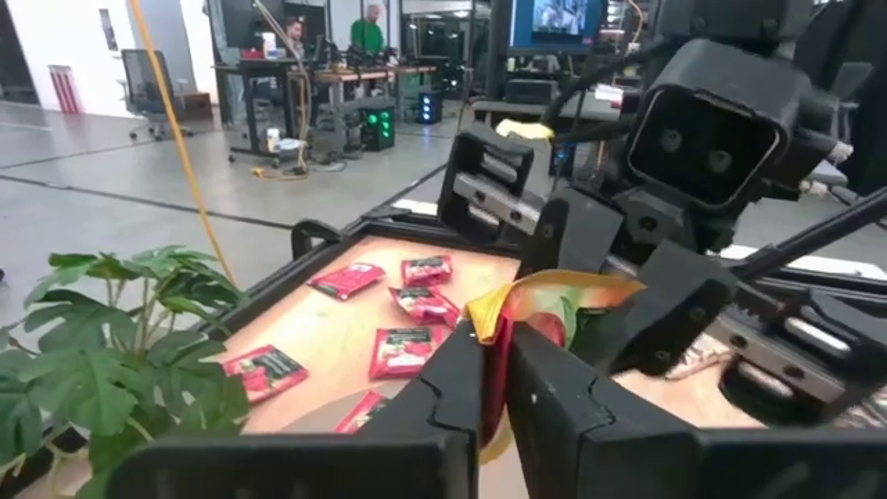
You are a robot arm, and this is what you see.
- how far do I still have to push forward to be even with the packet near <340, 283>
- 38.5cm
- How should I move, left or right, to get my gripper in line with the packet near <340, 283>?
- left
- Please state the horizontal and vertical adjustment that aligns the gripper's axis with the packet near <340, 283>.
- 13.7cm left; 15.6cm down
